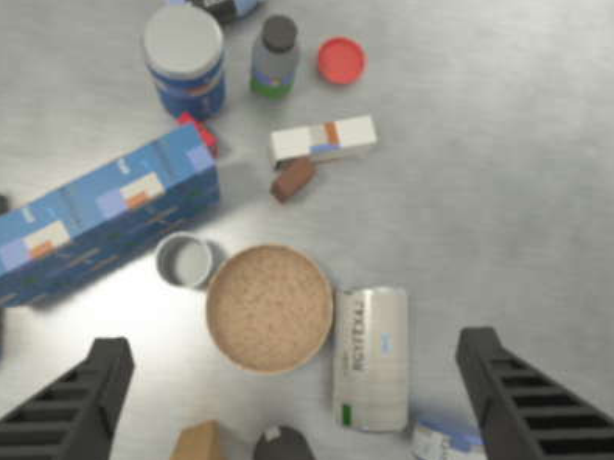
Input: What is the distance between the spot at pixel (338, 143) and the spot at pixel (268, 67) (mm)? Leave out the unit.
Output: 96
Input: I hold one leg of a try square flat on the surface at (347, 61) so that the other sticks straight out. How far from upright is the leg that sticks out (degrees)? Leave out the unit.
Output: 1
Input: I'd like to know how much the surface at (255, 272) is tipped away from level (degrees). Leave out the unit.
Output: 39
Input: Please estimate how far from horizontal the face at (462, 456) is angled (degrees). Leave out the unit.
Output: 23
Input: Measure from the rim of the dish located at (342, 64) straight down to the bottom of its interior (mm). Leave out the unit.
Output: 9
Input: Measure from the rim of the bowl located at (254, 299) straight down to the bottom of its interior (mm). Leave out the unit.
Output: 51
